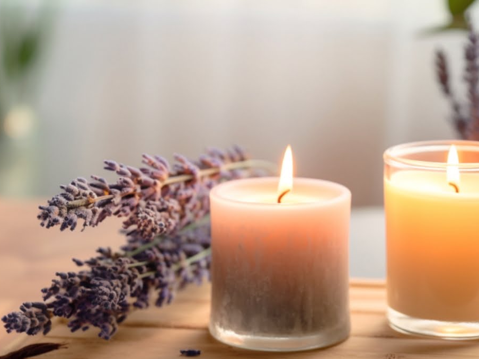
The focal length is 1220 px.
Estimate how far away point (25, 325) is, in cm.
60.9
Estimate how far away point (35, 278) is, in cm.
78.3
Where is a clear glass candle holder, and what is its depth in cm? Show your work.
Pixel: (454, 238)
Opposite edges: (452, 338), (455, 140)
Size in the image = √((455 − 452)² + (338 − 140)²) = 198 px
Real size ≈ 10.6 cm
Distance from the camera = focal length × real size ÷ size in the image = 1220 × 10.6 ÷ 198 = 65.3 cm
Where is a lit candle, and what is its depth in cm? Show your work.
Pixel: (280, 262)
Opposite edges: (277, 350), (287, 148)
Size in the image = √((287 − 277)² + (350 − 148)²) = 202 px
Real size ≈ 10.6 cm
Distance from the camera = focal length × real size ÷ size in the image = 1220 × 10.6 ÷ 202 = 64.0 cm
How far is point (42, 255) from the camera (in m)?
0.83
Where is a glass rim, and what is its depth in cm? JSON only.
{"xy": [461, 146], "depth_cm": 69.6}
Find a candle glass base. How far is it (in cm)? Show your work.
Pixel: (279, 340)
Opposite edges: (210, 333), (345, 338)
Size in the image = √((345 − 210)² + (338 − 333)²) = 135 px
Real size ≈ 7.1 cm
Distance from the camera = focal length × real size ÷ size in the image = 1220 × 7.1 ÷ 135 = 64.2 cm
